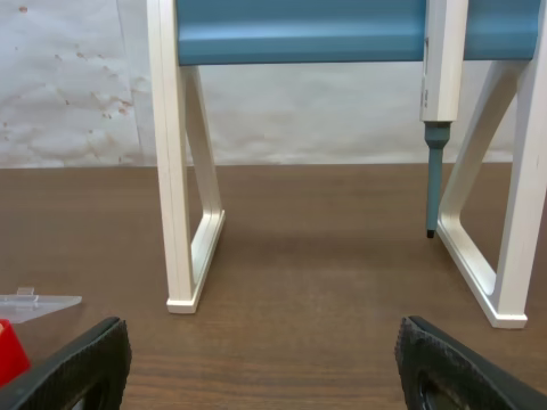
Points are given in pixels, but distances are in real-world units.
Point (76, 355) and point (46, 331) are 31 centimeters apart.
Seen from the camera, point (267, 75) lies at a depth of 57 centimeters.
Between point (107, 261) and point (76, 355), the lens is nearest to point (76, 355).
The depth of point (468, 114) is 59 centimeters.
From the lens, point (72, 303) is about 35 centimeters away.
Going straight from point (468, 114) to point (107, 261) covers 56 centimeters.
